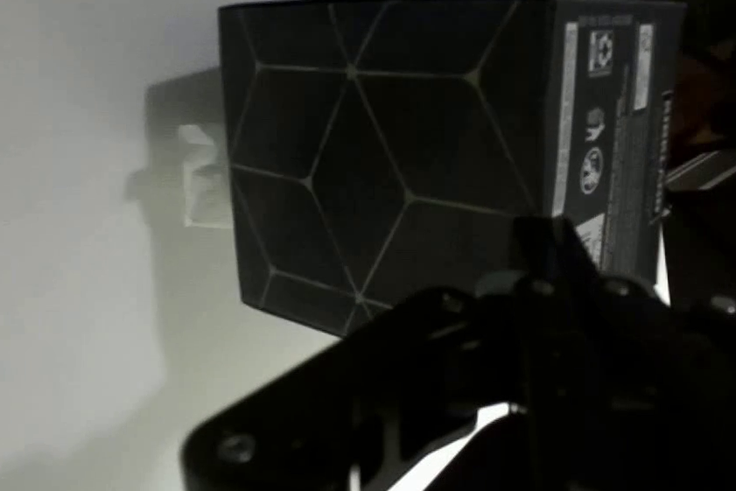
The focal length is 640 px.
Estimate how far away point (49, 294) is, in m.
0.277
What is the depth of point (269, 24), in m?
0.212
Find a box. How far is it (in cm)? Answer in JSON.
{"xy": [382, 139], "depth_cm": 19.5}
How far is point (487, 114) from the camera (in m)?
0.171
